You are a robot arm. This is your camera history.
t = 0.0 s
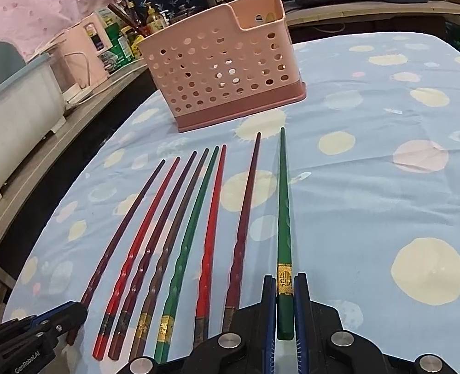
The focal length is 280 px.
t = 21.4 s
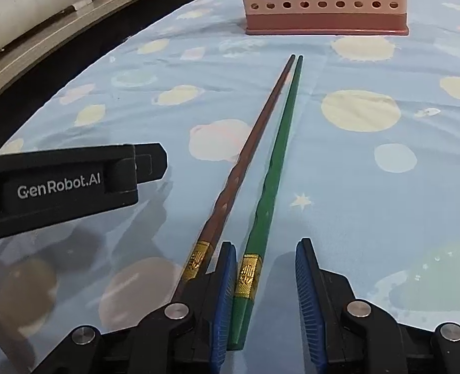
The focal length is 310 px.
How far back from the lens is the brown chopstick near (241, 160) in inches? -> 6.9 inches.
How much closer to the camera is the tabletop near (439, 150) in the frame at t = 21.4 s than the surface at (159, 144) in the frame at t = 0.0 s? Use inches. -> 10.0 inches.
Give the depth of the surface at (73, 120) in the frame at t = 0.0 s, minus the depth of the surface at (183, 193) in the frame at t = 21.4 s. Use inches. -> 15.9 inches.
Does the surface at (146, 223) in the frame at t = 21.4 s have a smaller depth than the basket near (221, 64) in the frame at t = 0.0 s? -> Yes.
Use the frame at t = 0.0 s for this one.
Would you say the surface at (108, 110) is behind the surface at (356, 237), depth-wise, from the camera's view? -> Yes.
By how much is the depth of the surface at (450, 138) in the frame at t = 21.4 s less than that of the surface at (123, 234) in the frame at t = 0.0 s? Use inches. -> 5.0 inches.
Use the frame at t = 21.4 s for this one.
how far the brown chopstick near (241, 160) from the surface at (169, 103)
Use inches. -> 4.1 inches.
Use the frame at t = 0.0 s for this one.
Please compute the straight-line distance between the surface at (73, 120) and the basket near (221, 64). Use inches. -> 16.9 inches.
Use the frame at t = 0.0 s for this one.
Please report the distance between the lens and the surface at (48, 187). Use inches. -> 27.1 inches.
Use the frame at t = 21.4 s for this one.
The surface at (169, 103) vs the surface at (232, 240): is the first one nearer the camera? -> No.
